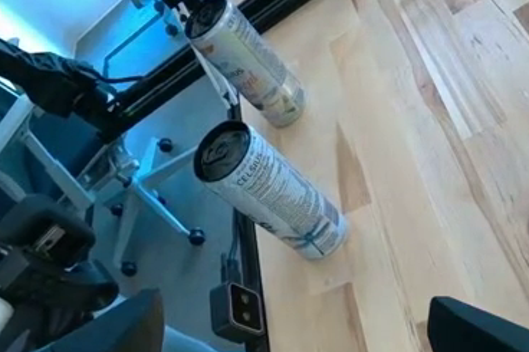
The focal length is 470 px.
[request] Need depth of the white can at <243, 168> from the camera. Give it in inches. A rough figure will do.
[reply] 14 in
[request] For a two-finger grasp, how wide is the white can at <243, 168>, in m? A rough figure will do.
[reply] 0.05 m
